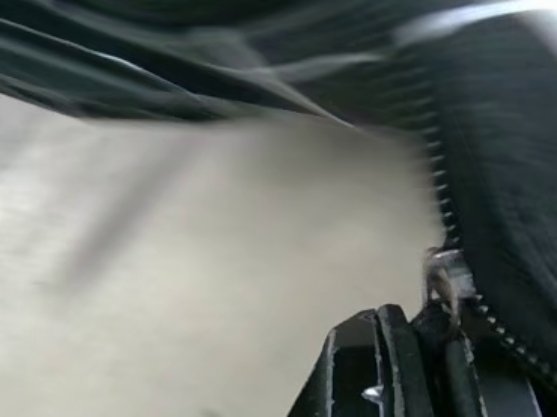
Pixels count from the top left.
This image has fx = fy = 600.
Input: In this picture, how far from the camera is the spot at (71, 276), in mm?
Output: approx. 160 mm
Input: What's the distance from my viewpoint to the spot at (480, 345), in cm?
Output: approx. 6.9 cm
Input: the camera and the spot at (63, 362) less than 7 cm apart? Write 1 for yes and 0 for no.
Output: 0
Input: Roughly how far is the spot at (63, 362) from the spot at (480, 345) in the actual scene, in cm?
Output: approx. 11.3 cm
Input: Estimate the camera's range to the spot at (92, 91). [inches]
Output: approx. 5.5 in
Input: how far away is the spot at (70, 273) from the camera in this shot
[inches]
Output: approx. 6.3 in
